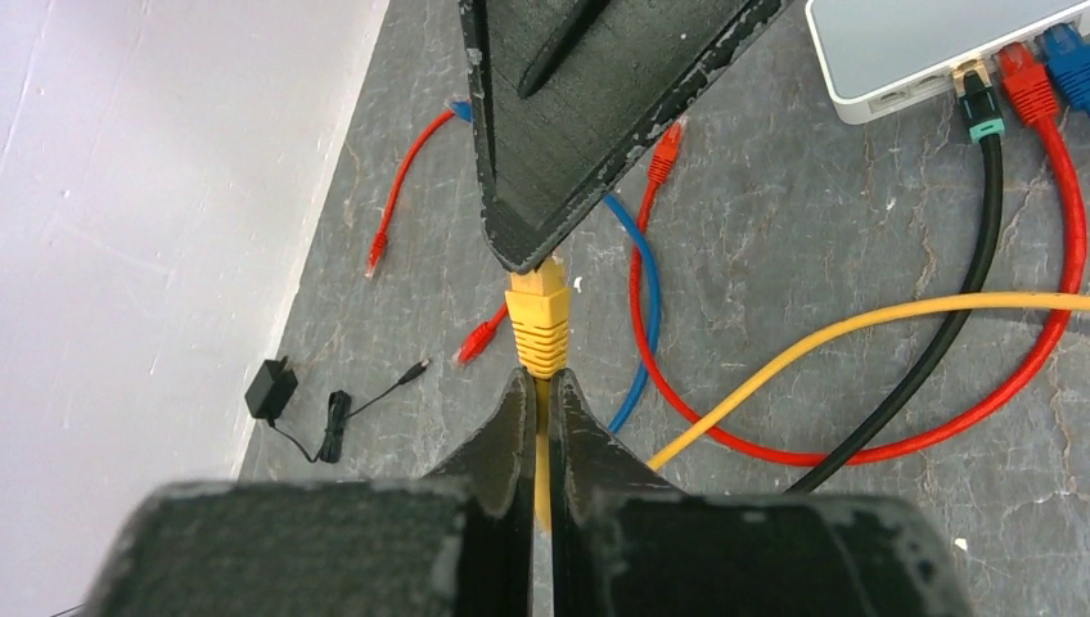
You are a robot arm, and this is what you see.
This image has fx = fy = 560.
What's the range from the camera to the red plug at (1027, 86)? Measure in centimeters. Close to 22.5 cm.
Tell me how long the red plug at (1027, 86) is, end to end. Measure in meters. That's around 0.035 m.
